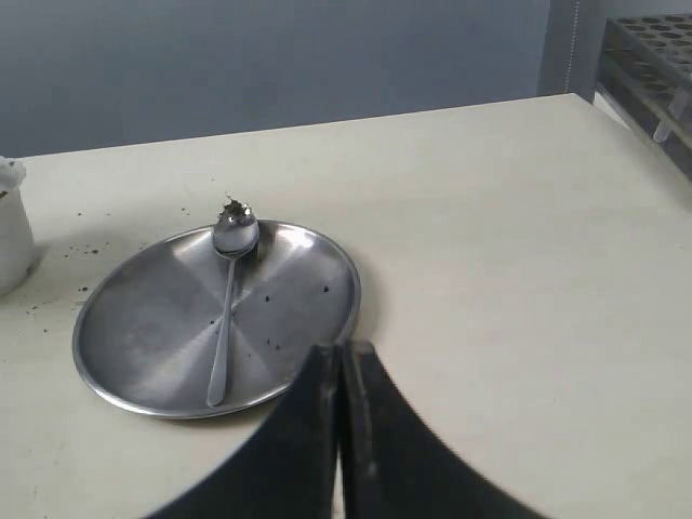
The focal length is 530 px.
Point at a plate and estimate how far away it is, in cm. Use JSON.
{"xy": [147, 324], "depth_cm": 39.8}
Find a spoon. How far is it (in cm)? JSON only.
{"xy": [236, 229], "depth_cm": 44.4}
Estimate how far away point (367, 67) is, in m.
0.88
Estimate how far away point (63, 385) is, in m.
0.37
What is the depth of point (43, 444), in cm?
33.1
